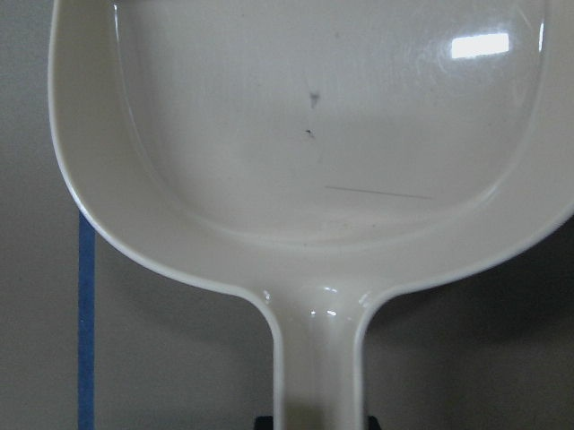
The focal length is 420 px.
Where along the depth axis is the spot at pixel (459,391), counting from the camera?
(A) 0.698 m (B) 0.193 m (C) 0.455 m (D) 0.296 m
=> B
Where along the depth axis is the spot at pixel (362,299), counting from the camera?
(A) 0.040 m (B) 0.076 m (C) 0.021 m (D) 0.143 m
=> D
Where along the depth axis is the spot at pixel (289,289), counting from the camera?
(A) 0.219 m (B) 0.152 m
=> B
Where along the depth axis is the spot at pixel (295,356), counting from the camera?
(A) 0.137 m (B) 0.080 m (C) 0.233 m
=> A
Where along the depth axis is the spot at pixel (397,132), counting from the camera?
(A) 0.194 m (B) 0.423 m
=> A
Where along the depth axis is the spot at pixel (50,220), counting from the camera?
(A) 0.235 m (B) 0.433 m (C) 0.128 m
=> A
